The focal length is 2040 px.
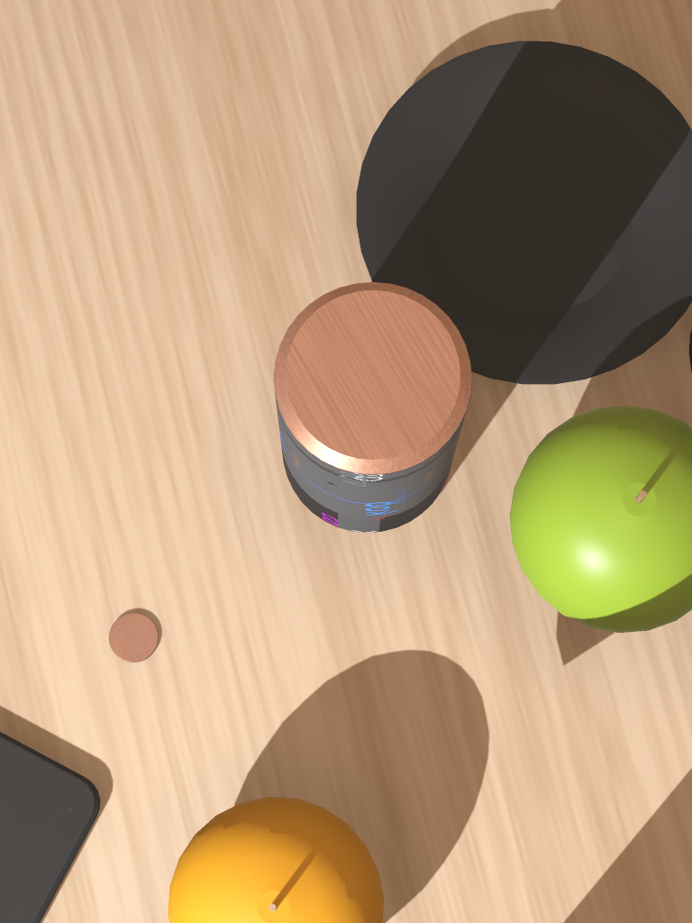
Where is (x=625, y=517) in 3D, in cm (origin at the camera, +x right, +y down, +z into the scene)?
(9.8, 2.0, 71.2)

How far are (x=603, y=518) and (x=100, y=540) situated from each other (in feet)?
0.65

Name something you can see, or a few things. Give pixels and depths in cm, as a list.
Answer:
- plate (534, 208): 81.1 cm
- can (370, 405): 67.3 cm

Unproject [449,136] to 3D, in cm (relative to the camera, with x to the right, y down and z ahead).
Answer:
(4.1, -13.0, 81.3)

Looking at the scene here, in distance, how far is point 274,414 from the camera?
0.80 metres

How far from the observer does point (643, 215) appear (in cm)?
80.8

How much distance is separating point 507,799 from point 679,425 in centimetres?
15.6

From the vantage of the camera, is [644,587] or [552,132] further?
[552,132]

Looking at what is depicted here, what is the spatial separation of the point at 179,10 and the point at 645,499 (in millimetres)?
288

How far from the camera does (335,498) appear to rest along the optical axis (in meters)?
0.73

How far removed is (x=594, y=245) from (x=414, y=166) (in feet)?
0.26

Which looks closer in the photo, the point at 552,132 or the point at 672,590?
the point at 672,590

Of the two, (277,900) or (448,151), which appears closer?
(277,900)

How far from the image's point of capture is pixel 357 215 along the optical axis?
799mm

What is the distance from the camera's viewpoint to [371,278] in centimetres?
79.4

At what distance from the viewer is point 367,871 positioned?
0.71 meters

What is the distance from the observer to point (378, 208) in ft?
2.63

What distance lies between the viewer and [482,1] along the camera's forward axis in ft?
2.73
